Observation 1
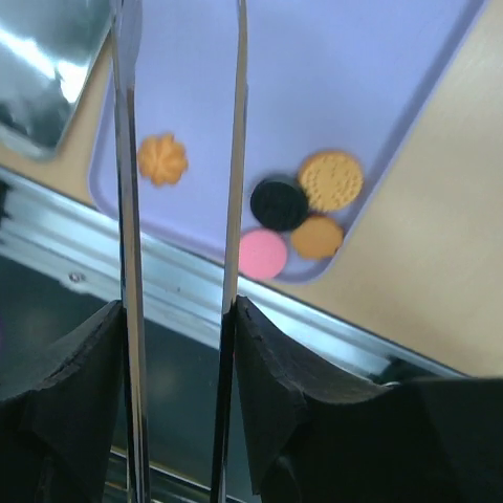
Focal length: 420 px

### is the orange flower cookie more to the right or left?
Left.

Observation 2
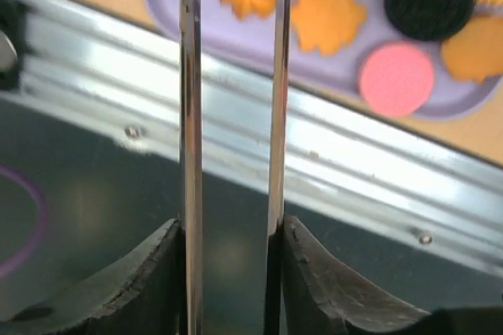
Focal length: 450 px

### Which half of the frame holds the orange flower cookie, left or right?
Right.

